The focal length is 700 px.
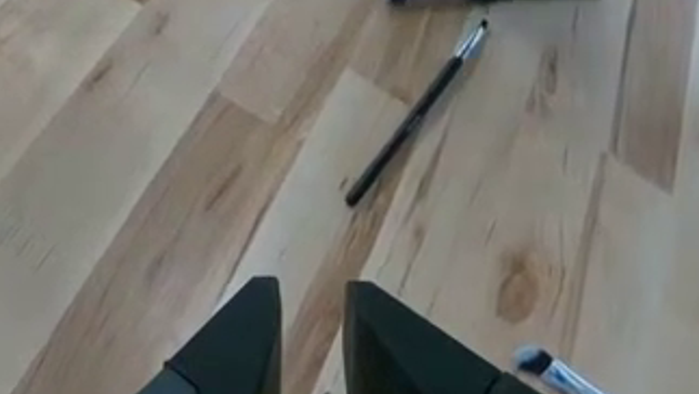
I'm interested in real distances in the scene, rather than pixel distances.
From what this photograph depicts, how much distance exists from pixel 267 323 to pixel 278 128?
21.0 centimetres

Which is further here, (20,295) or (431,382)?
(20,295)

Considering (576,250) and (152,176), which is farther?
(576,250)

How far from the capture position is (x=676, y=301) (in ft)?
1.119

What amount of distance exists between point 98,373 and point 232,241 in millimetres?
68

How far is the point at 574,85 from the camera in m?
0.380

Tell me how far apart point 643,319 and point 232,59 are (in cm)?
21.4

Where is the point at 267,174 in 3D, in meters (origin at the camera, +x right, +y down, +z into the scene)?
(-0.034, -0.009, 0.279)

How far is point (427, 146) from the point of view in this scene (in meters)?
0.320

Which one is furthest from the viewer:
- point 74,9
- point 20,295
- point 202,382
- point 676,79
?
point 676,79

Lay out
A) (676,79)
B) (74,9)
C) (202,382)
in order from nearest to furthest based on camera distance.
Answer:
(202,382) < (74,9) < (676,79)

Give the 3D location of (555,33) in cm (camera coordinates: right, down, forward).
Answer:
(10.9, -8.8, 39.3)

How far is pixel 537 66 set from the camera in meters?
0.375

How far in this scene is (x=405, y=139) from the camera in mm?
316

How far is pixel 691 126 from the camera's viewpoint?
0.405 meters

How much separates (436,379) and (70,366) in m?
0.176

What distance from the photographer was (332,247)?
0.276 meters

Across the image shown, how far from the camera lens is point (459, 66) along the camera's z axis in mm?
349

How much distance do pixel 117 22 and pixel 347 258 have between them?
13.5 centimetres

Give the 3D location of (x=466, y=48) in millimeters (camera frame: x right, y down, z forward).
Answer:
(56, -74, 357)

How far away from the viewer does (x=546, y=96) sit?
1.208 ft

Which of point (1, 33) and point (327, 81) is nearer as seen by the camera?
point (1, 33)

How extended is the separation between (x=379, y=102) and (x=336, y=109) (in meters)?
0.023
